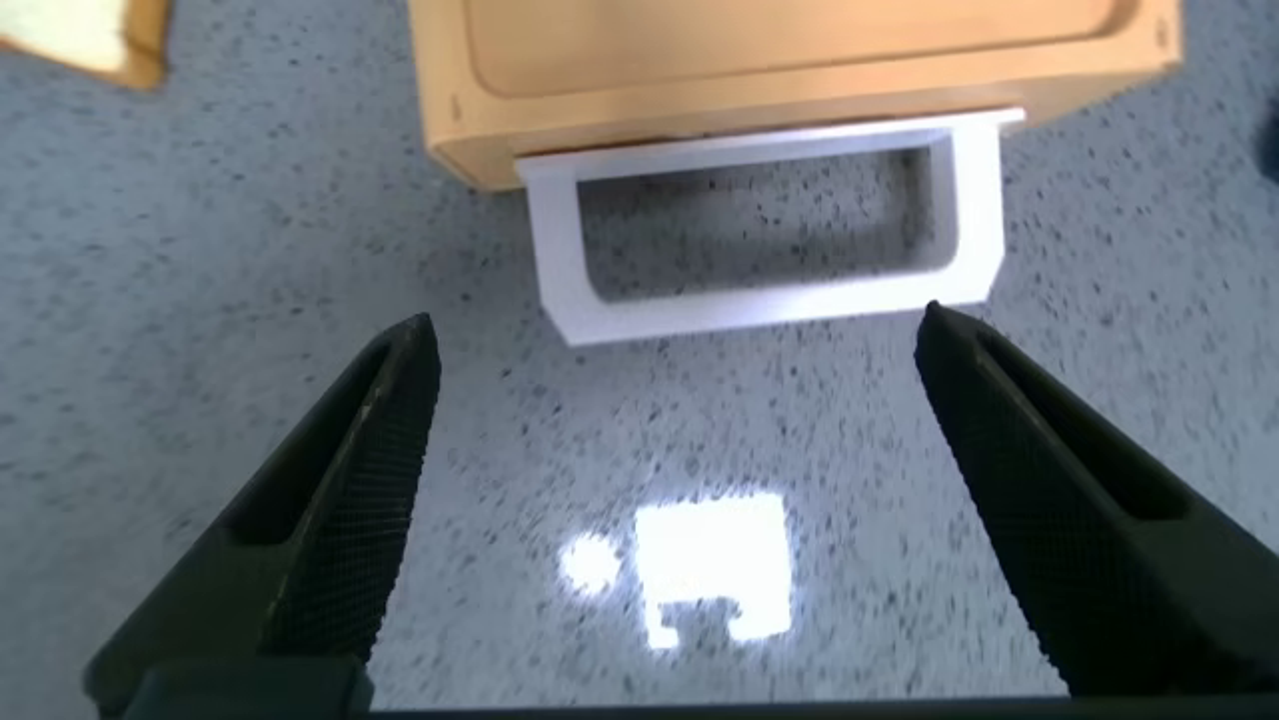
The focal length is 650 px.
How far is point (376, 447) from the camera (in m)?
0.091
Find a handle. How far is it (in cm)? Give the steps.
Location: (956, 137)
Edges: (537, 252), (1002, 204)
Span in pixels = sqrt((1002 - 537)^2 + (252 - 204)^2) = 467 px
True span: about 14.4 cm
Depth = focal length * true span / span in pixels = 650 * 14.4 / 467 = 20.0 cm
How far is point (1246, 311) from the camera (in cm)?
24.9
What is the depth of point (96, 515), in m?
0.241
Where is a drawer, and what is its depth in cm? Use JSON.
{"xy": [552, 77], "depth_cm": 16.0}
